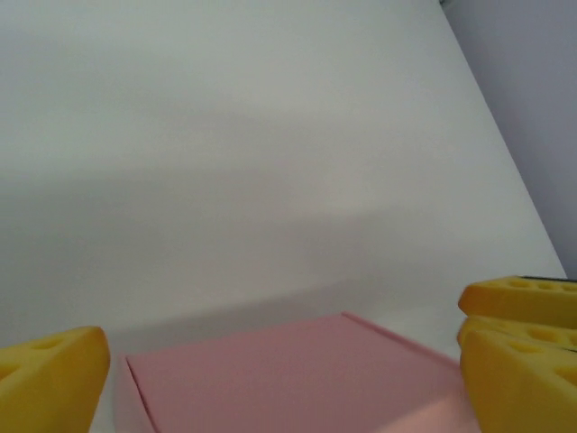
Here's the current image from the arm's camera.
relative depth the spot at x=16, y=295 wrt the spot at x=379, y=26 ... -31 cm.
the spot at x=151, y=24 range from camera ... 27 cm.
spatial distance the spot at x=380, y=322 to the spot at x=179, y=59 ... 27 cm.
